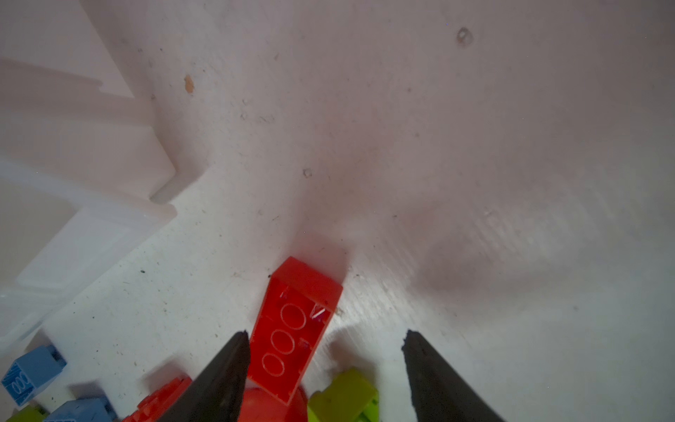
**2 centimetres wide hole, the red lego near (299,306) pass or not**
No.

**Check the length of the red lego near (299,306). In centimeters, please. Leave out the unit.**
6.9

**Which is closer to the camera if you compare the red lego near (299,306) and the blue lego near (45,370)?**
red lego

